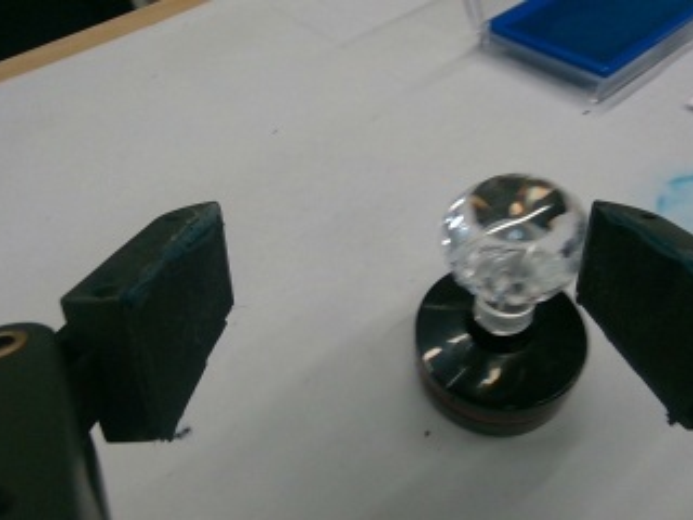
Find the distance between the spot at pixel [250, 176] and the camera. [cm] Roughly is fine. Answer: The depth is 24 centimetres.
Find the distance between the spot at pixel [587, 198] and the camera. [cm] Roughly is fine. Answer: The depth is 20 centimetres.
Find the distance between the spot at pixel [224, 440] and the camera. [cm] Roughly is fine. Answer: The depth is 15 centimetres.
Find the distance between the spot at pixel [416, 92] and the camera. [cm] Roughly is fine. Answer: The depth is 27 centimetres.
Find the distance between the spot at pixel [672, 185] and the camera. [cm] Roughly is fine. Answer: The depth is 19 centimetres.
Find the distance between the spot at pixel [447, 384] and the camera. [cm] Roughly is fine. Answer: The depth is 14 centimetres.
